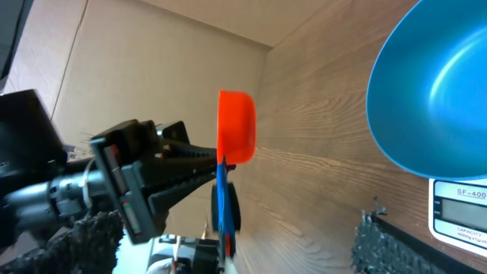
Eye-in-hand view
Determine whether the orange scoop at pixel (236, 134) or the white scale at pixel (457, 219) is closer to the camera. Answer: orange scoop
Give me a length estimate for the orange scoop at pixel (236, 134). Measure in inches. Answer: 2.2
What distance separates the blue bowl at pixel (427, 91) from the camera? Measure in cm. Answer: 26.3
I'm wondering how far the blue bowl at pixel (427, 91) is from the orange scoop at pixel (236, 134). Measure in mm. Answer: 222
